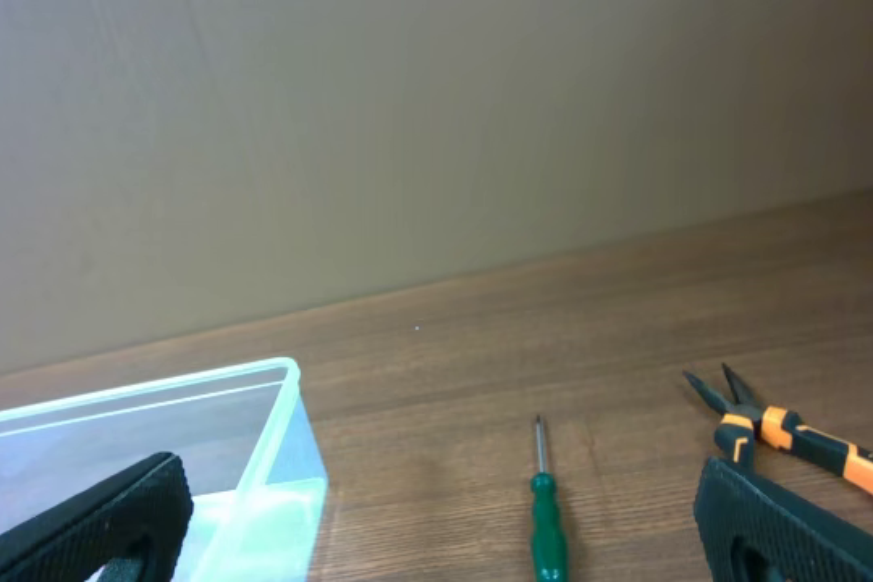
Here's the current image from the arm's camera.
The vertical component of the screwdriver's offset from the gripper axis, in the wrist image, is 158 mm down.
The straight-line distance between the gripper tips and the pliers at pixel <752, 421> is 285 mm.
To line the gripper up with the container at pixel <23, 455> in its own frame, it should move 299 mm left and 188 mm down.
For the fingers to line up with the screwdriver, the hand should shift 54 mm right.
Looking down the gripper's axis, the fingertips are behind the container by 211 mm.
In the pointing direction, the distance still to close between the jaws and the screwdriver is 123 mm.
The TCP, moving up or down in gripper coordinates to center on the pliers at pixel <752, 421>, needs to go 128 mm down.
